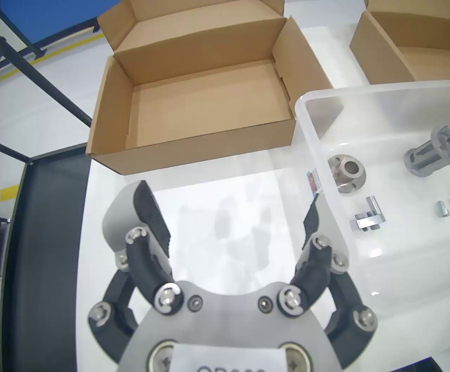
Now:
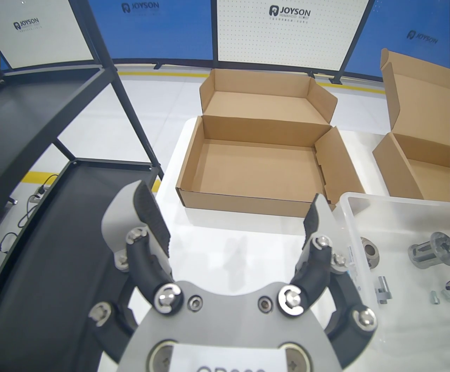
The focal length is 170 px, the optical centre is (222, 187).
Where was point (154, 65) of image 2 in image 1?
[92, 28]
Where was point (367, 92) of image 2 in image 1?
out of view
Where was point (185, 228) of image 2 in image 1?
hidden
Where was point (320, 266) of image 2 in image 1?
on the gripper
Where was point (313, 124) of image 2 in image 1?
[262, 21]
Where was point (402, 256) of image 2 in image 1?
[395, 167]
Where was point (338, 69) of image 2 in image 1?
out of view
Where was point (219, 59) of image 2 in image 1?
out of view
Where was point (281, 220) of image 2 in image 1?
[238, 159]
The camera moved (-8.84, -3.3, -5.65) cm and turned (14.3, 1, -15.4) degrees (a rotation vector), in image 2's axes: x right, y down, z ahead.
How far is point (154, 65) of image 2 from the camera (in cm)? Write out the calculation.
Match in image 1: (92, 28)
Lens distortion: too large to triangulate
Depth by eye ≈ 174.8 cm
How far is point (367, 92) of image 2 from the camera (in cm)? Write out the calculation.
Match in image 1: out of view, so can't triangulate
Depth by eye ≈ 180.9 cm
